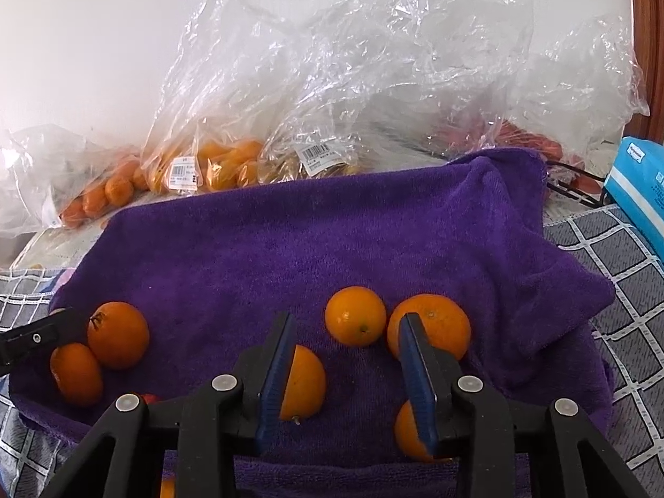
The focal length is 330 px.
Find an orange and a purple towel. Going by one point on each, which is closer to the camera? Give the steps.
Orange: at (354, 316), depth ≈ 15.6 cm
Purple towel: at (208, 268), depth ≈ 23.6 cm
Compare the depths: 15.6 < 23.6
Answer: orange
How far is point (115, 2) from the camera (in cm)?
28.0
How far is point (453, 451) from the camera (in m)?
0.063
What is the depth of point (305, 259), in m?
0.230
